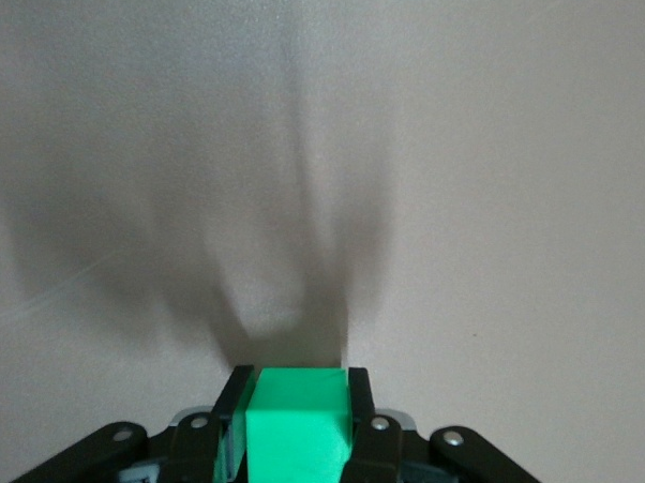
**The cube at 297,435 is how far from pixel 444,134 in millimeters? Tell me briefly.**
Around 120 mm.

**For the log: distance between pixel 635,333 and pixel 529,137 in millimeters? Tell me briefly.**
That's roughly 112 mm.

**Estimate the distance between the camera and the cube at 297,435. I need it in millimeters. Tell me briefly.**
That's 131 mm.

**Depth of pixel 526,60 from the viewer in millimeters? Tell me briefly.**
Close to 157 mm.

